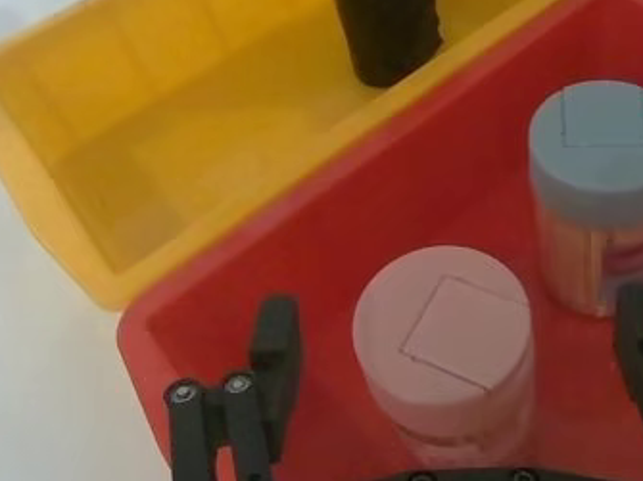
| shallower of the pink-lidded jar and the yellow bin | pink-lidded jar |
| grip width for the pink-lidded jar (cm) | 5 |
